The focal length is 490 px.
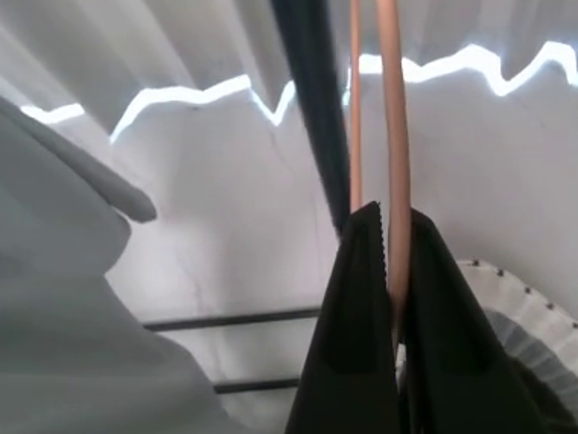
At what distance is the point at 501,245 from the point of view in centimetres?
106.1

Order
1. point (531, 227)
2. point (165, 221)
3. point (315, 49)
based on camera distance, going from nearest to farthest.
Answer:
1. point (315, 49)
2. point (531, 227)
3. point (165, 221)

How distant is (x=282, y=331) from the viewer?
1.09m

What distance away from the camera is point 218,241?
1184 mm

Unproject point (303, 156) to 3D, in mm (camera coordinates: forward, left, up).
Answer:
(1218, -39, 147)

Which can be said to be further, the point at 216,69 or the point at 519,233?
the point at 216,69

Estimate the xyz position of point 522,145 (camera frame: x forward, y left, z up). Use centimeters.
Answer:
(113.0, -55.7, 17.1)

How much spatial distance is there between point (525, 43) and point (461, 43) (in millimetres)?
147

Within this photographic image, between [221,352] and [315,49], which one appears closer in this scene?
[315,49]

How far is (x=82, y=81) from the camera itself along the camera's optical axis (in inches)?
46.87

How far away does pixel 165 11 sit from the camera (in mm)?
1062

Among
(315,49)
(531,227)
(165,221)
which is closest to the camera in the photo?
(315,49)

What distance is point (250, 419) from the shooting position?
104.0 centimetres

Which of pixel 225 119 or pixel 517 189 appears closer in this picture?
pixel 517 189

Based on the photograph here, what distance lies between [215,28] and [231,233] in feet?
1.52

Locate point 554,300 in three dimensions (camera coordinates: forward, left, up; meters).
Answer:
(1.001, -0.571, -0.180)

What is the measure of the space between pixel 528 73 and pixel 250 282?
0.85 metres

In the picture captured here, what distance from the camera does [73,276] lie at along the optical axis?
0.56m

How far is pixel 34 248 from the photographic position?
51.5 centimetres

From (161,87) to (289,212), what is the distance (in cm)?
46.9

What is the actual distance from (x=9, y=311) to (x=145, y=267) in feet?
2.42

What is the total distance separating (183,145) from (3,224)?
0.82 m

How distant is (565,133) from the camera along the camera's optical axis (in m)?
1.12
